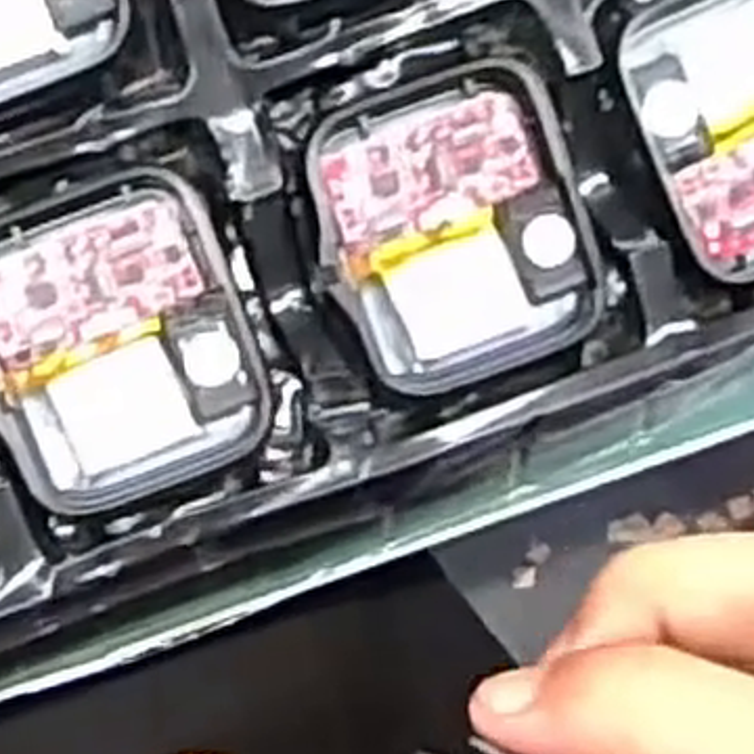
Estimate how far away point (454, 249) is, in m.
0.211
